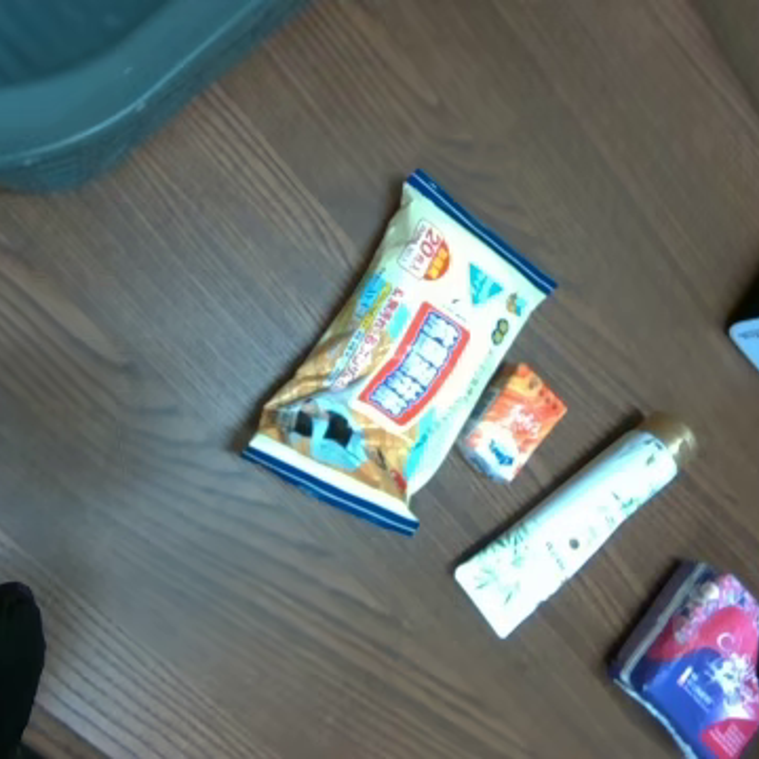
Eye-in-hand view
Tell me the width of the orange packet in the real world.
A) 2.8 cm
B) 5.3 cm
B

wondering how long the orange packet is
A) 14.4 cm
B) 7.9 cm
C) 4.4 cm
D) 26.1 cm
B

